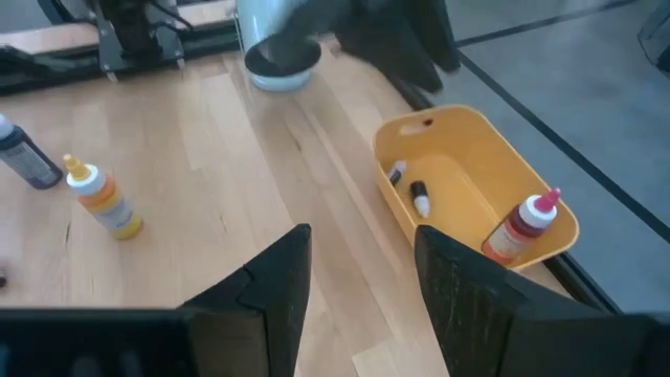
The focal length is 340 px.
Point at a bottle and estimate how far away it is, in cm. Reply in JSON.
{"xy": [101, 198], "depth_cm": 32.8}
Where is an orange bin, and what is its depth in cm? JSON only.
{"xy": [479, 178], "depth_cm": 42.6}
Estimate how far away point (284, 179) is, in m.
0.438
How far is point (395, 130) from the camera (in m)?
0.410
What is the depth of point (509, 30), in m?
2.378
